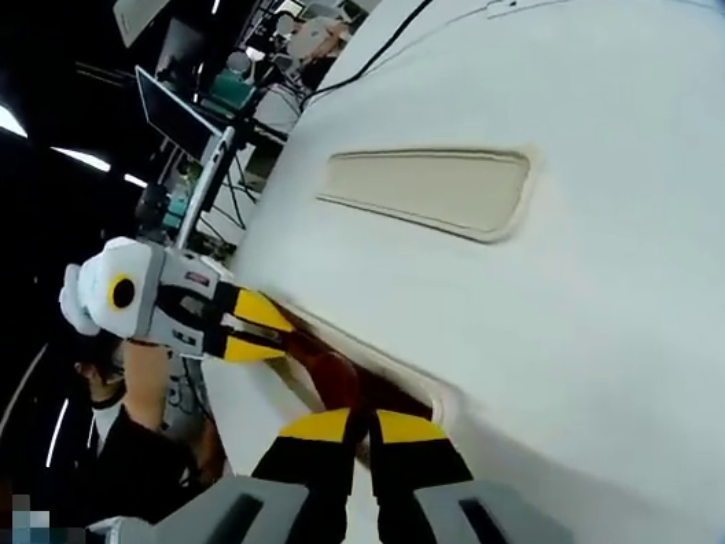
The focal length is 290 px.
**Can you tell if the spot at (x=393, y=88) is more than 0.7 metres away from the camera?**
No

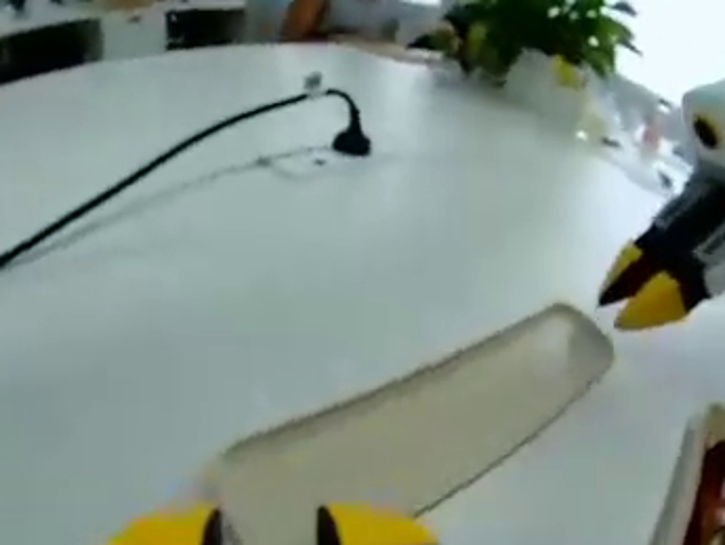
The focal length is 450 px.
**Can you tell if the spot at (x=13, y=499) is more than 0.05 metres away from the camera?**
Yes

